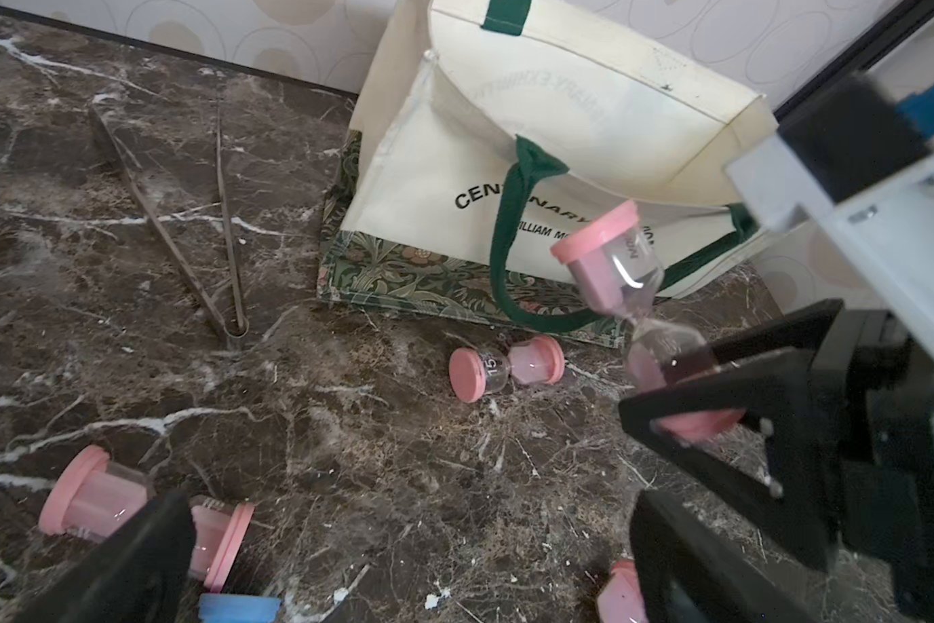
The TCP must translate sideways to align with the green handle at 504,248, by 6.2 centimeters right.
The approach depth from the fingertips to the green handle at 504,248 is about 20.7 centimeters.
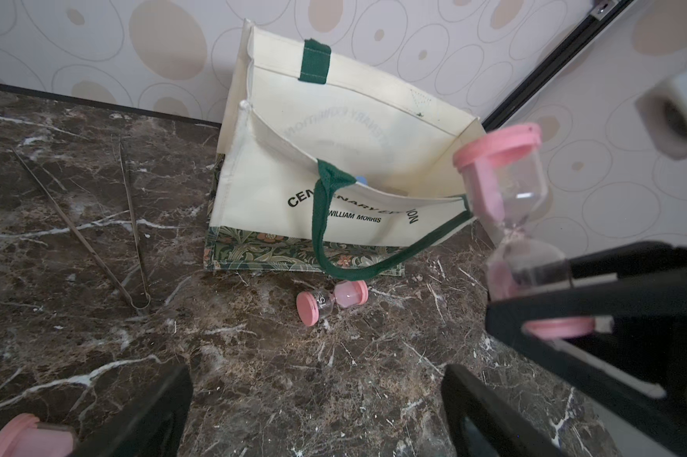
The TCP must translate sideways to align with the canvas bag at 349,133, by 5.0 centimeters right.
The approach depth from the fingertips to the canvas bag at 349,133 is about 34.8 centimeters.
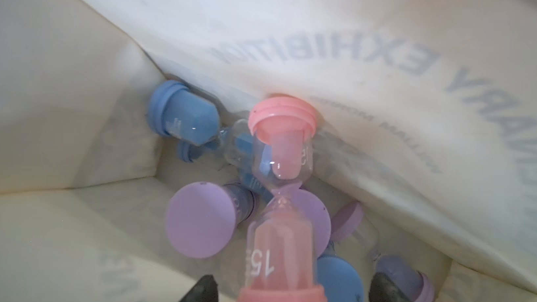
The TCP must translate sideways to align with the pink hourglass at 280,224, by 0.6 centimeters left.
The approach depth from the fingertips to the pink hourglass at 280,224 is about 1.8 centimeters.
